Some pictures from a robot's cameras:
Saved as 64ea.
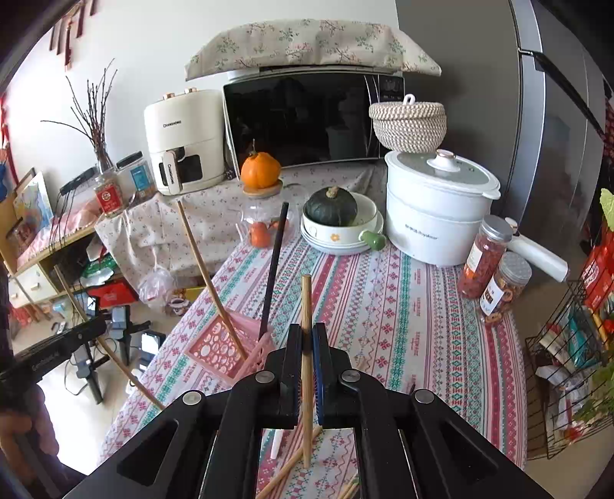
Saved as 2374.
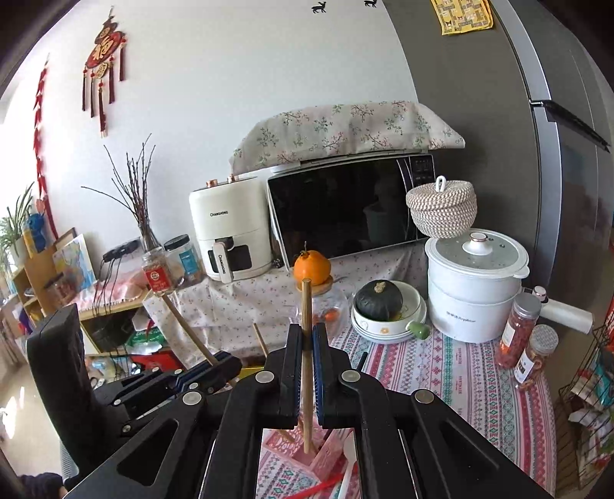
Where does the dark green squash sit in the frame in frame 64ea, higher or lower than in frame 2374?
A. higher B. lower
A
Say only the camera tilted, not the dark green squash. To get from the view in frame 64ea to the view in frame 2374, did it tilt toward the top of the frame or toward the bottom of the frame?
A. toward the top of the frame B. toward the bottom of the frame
A
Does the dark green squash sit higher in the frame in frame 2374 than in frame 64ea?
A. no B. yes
A
